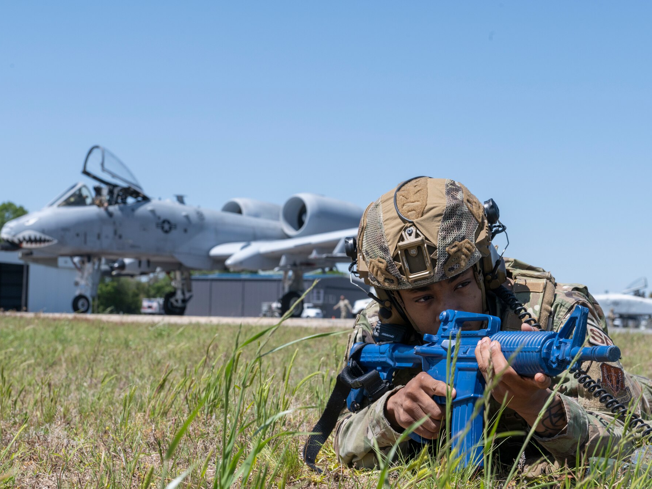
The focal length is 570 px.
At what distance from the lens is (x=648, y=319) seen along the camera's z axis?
35048 millimetres

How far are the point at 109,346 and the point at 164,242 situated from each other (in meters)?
13.3

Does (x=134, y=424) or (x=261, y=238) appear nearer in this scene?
(x=134, y=424)

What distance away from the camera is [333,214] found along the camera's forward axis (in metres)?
20.8

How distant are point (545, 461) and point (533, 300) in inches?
23.3

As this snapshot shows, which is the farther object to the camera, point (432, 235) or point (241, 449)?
point (432, 235)

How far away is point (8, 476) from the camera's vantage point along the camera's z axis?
0.95 metres

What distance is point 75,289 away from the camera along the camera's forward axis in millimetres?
41320

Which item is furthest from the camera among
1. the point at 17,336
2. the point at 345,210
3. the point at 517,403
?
the point at 345,210

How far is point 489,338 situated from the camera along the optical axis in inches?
61.5

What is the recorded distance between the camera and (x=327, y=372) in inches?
118

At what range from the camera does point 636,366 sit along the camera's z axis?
10.5 feet

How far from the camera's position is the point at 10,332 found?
7.26 metres

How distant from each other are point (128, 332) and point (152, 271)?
41.3ft

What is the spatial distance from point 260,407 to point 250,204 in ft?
70.3

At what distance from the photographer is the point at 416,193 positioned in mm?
2110

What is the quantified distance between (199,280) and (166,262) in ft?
77.6

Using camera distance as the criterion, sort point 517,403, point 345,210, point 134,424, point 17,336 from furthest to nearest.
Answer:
1. point 345,210
2. point 17,336
3. point 134,424
4. point 517,403

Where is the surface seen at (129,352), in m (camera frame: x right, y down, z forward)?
(-1.86, 1.02, 5.33)

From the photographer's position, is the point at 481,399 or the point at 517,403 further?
the point at 517,403

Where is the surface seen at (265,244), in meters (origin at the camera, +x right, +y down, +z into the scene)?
(-2.09, 0.01, 19.60)

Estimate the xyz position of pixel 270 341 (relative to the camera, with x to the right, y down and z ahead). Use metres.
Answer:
(-0.63, 1.10, 6.44)

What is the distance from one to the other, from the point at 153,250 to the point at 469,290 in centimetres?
1756
